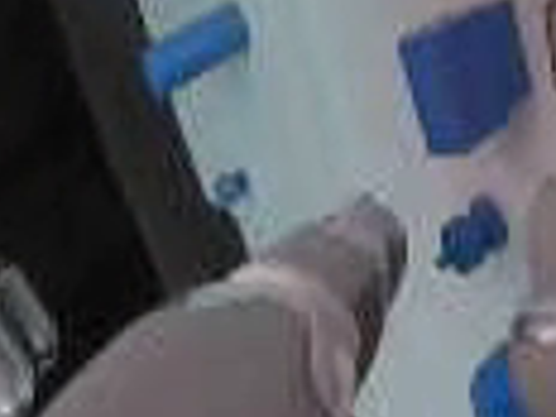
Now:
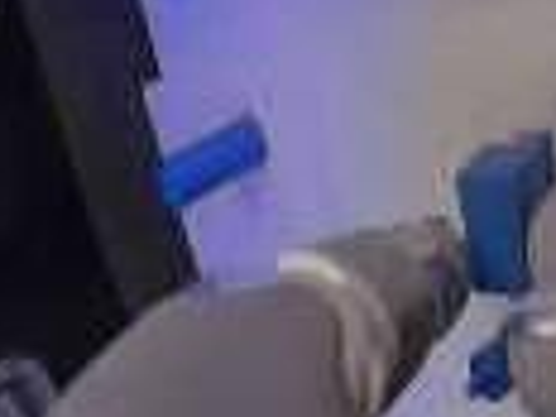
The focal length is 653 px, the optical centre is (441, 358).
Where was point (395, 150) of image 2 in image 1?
[366, 26]
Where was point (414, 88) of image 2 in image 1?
out of view
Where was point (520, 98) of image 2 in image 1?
out of view
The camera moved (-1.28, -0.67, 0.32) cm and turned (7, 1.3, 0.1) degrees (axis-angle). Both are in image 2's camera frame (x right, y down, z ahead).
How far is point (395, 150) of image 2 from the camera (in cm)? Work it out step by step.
Match in image 1: (366, 26)
Lens distortion: too large to triangulate
Depth ≈ 18.3 cm
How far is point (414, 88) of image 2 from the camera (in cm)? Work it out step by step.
Match in image 1: out of view, so can't triangulate
Depth ≈ 16.8 cm
